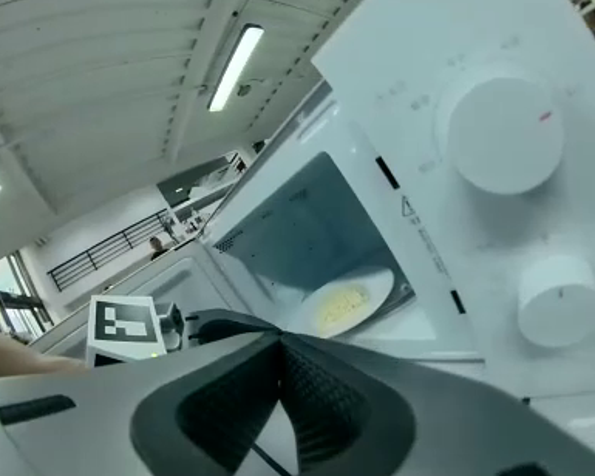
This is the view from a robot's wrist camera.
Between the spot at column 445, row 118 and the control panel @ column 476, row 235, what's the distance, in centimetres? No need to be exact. Around 5 cm
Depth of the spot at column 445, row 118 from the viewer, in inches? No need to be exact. Around 3 in
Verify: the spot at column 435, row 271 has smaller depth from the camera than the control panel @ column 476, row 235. No
